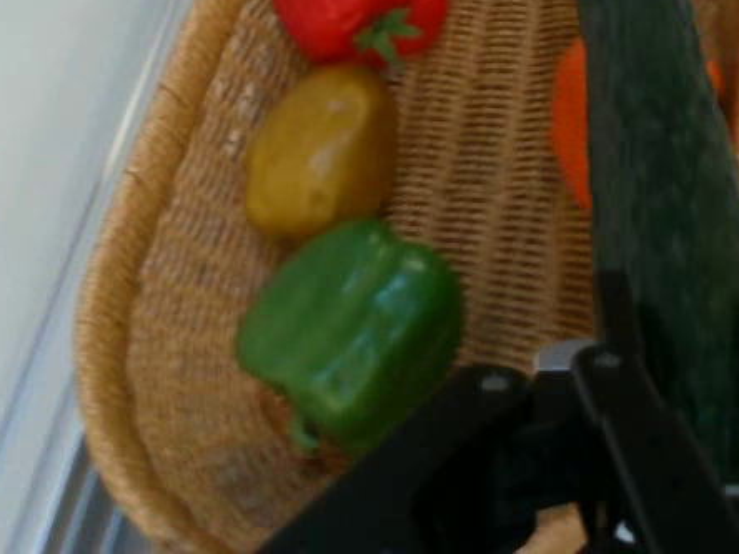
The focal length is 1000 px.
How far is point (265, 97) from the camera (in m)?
0.48
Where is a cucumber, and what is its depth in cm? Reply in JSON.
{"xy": [673, 213], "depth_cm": 18.0}
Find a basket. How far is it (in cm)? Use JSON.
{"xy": [203, 474], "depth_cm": 39.7}
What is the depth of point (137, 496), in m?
0.35
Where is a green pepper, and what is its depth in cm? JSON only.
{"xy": [352, 330], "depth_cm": 36.8}
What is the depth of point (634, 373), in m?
0.13
